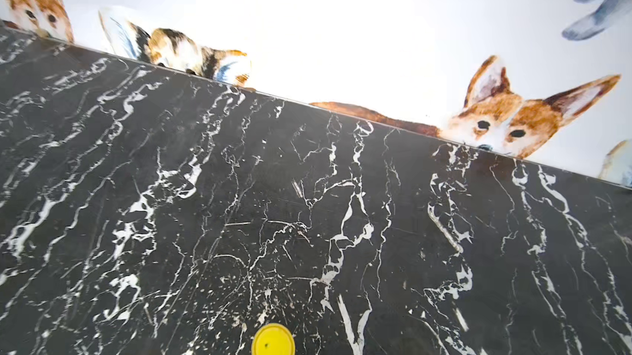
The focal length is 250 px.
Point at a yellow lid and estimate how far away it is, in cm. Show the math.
Pixel: (273, 344)
Opposite edges: (251, 350), (294, 350)
Size in pixels = 294 - 251 = 43 px
Actual size ~ 3.2 cm
Depth = focal length * actual size / size in pixels = 250 * 3.2 / 43 = 18.6 cm
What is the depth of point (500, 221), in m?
0.303
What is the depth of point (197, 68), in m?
0.447
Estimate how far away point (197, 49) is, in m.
0.429
